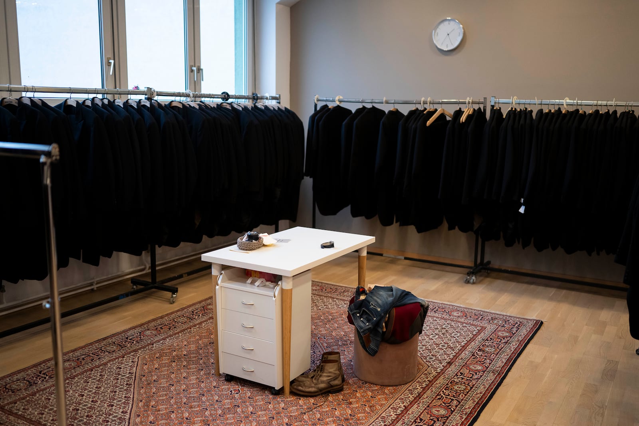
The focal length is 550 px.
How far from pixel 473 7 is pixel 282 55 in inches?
81.8

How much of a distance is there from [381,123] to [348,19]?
147 cm

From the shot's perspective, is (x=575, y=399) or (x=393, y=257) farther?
(x=393, y=257)

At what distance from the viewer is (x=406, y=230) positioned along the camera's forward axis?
5703 millimetres

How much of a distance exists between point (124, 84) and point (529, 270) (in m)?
3.94

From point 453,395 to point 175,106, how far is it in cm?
295

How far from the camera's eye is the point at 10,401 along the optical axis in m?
2.75

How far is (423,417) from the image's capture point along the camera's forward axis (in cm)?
264

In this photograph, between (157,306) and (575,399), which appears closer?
(575,399)

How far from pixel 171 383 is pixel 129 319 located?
1.10 m

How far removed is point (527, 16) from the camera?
4875 millimetres

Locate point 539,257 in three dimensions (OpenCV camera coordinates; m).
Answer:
(2.01, 0.41, 5.07)

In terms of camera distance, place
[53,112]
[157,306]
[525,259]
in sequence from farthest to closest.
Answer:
[525,259], [157,306], [53,112]

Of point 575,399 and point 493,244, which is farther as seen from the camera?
point 493,244

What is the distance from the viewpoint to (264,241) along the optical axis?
313 centimetres

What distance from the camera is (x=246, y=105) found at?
16.5ft

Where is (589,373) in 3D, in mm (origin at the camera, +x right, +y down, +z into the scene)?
(1523, 907, 3119)

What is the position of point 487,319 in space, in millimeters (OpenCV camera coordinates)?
(1200, 760, 3943)

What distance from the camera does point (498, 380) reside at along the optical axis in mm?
3020

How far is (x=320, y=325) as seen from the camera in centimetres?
380

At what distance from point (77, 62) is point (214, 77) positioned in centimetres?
163

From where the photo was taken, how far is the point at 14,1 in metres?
3.74

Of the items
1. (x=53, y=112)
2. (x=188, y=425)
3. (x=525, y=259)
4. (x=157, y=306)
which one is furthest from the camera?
(x=525, y=259)
